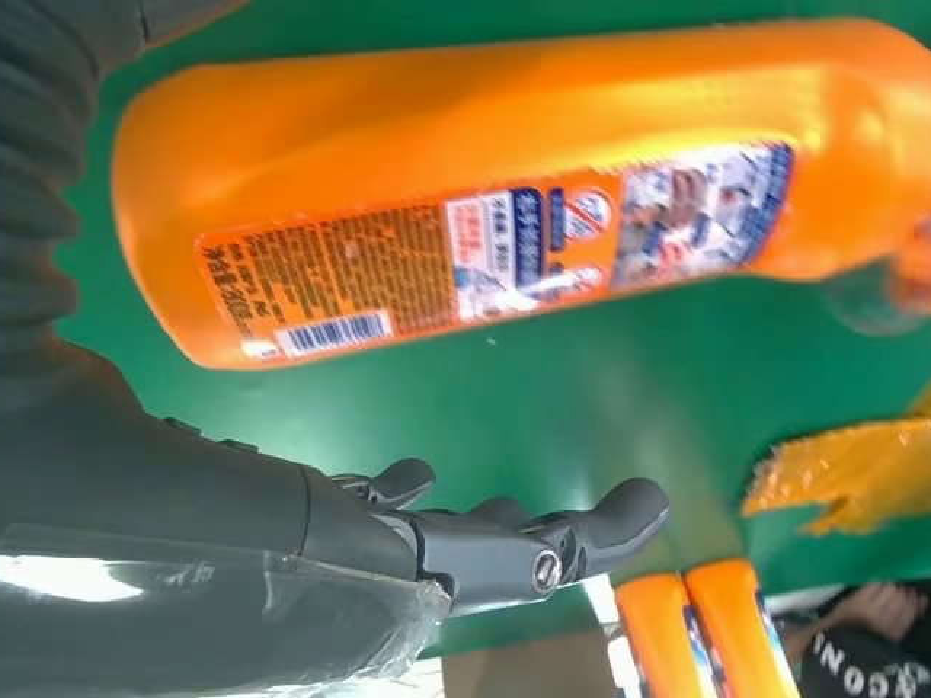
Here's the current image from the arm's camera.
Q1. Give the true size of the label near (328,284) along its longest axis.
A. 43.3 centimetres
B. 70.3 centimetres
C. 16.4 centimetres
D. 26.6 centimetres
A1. C.

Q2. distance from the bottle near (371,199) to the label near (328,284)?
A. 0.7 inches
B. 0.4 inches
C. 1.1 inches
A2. C.

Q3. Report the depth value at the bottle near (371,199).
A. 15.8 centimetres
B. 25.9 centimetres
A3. A.

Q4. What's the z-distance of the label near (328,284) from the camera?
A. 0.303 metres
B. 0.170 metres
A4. B.

